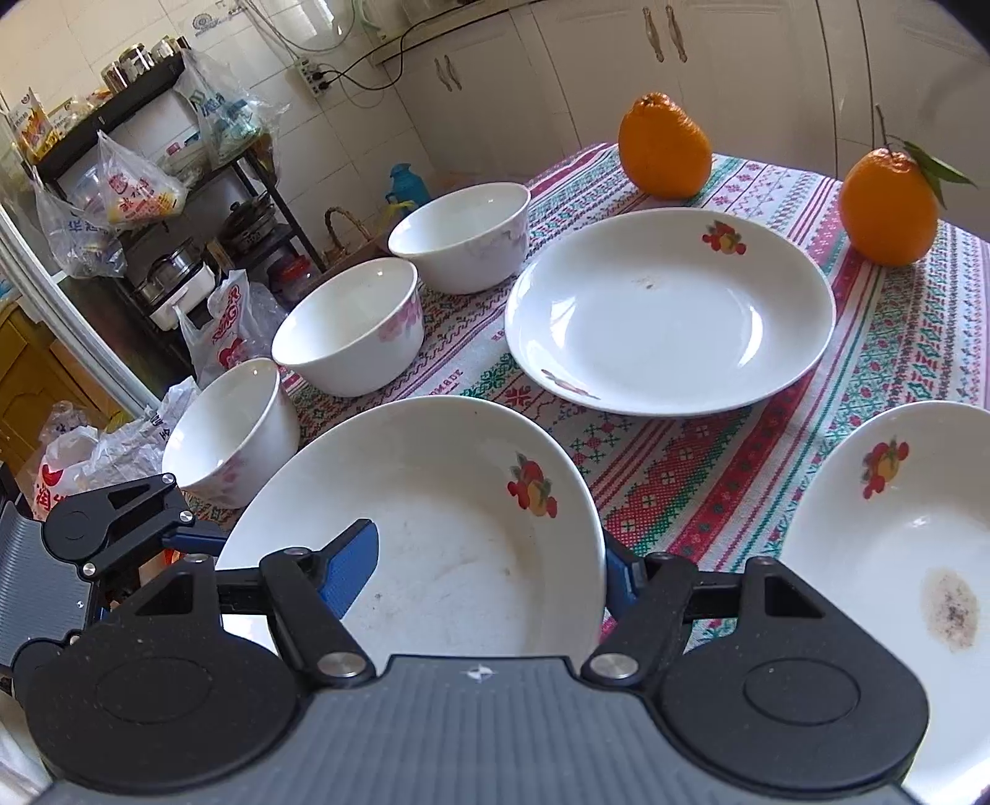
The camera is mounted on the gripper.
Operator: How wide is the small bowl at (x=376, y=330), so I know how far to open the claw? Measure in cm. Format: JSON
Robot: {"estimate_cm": 9.9}
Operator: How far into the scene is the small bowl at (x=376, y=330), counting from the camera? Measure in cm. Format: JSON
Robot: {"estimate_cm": 25.7}
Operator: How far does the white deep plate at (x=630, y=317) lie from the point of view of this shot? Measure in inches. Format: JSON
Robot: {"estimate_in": 10.4}
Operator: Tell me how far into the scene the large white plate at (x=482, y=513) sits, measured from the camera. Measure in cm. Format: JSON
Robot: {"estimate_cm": 16.6}
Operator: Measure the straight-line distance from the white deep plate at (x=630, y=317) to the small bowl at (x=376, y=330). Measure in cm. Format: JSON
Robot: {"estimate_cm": 15.1}
